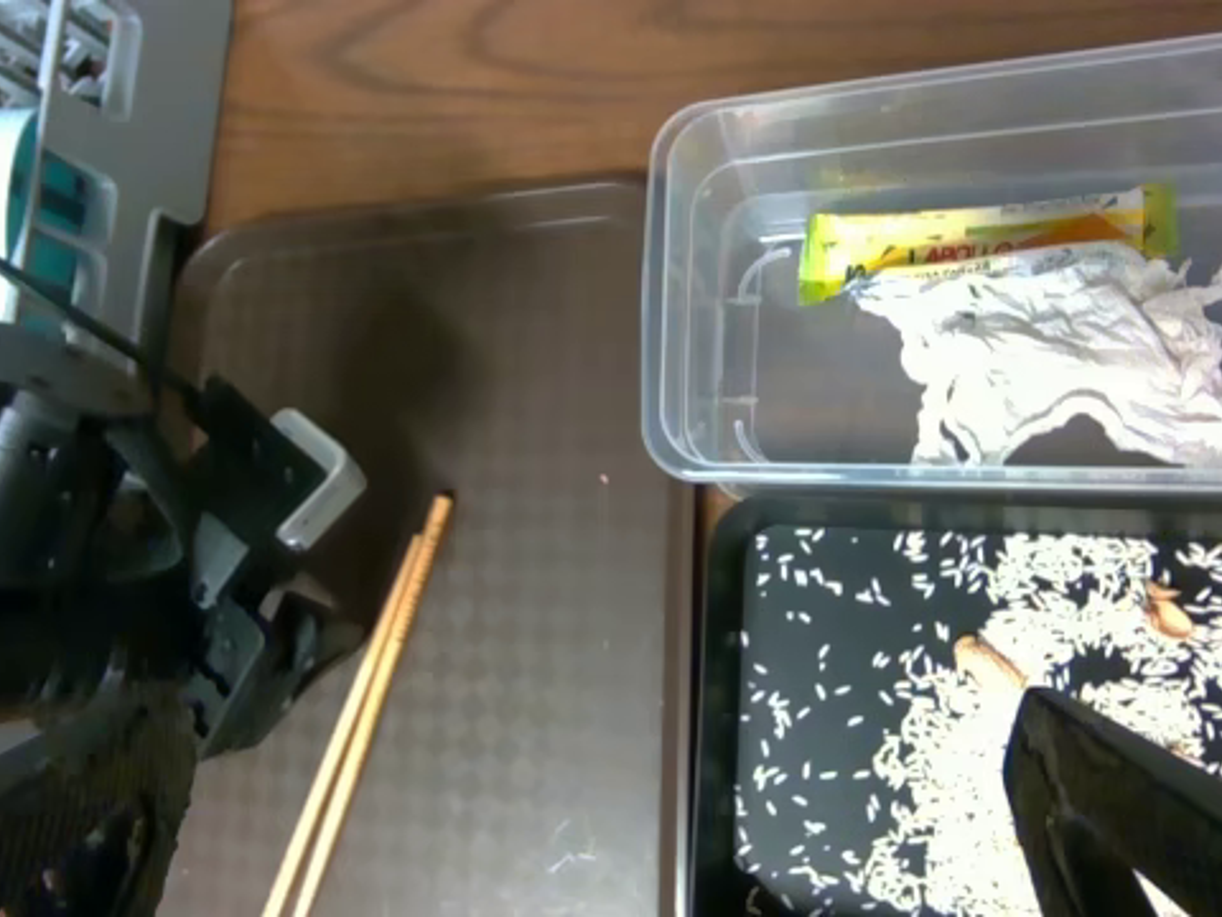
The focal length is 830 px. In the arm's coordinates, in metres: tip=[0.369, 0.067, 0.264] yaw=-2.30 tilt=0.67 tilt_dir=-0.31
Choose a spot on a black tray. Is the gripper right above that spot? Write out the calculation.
Black tray: at (1210, 523)
Spot straight below the gripper: (791, 645)
Offset right in the picture ~ 0.154 m
Offset up in the picture ~ 0.047 m
Picture right, in the arm's axes = (cos(yaw), sin(yaw)) = (cos(-2.30), sin(-2.30)) = (-0.666, -0.746)
Picture up, in the arm's axes = (-sin(yaw), cos(yaw)) = (0.746, -0.666)
Move = offset right * picture right + offset up * picture up = 0.154 * (-0.666, -0.746) + 0.047 * (0.746, -0.666) = (-0.068, -0.146) m
Target = tip + move = (0.369, 0.067) + (-0.068, -0.146) = (0.301, -0.079) m
Length of the move = sqrt((-0.068)**2 + (-0.146)**2) = 0.161 m
Lined up (within 0.02 m)? 0.161 >= 0.02, so no
